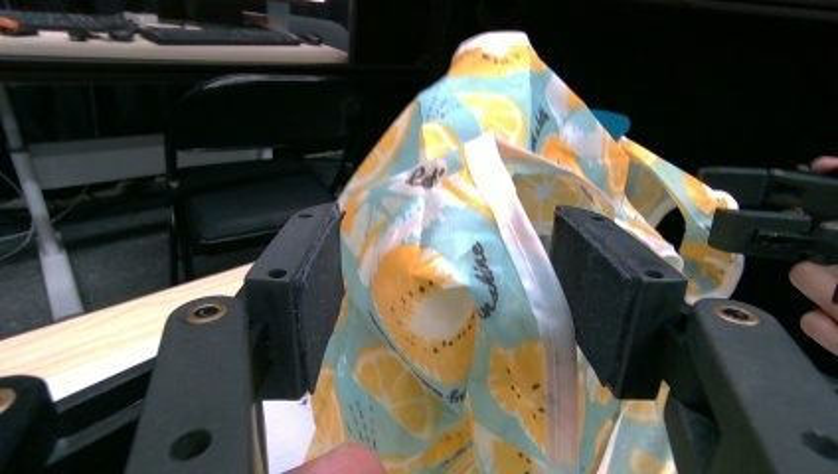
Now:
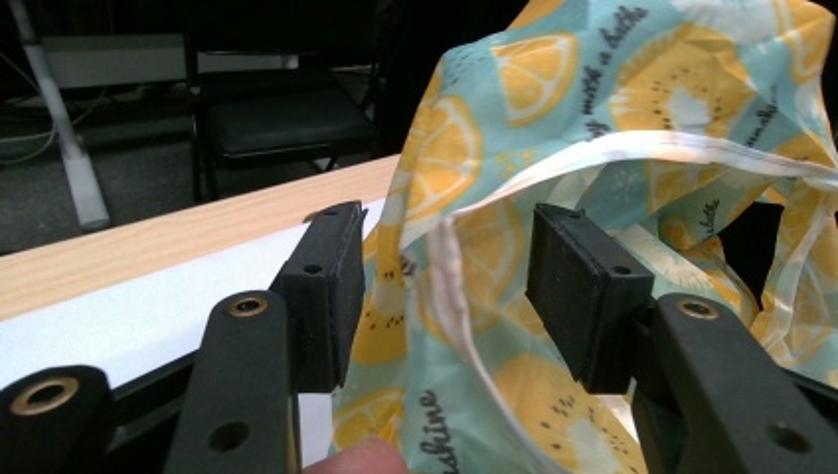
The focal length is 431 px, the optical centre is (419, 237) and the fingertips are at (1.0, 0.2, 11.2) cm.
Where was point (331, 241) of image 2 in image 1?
[256, 292]
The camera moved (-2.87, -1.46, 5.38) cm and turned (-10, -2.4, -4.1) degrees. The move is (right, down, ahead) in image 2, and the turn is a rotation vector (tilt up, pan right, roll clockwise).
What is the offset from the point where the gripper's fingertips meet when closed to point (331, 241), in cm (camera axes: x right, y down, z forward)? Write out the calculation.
Match in image 1: (256, 292)
Lens distortion: small
With the camera's turn undone = (256, 292) rotated by (10, 2.4, 4.1) degrees = (276, 205)
Disparity in x = 276 − 331 = -55 px
Pixels from centre = 276 − 419 = -143 px
Depth = (focal length × move right − pixels from centre × move ahead) ÷ disparity = (431 × (-2.87) − (-143) × 5.38) ÷ (-55) = (-1236.97 − (-769.34)) ÷ (-55) = -467.63 ÷ (-55) = 8.5 cm
Right of the camera = (x − centre x) × depth ÷ focal length = (331 − 419) × 8.5 ÷ 431 = -1.7 cm
Down from the camera = (y − centre y) × depth ÷ focal length = (241 − 237) × 8.5 ÷ 431 = 0.1 cm
From the fingertips = (right, down, depth) − fingertips = (-1.7, 0.1, 8.5) − (1.0, 0.2, 11.2) = (-2.7, -0.1, -2.7) cm
Between the fingers? maybe
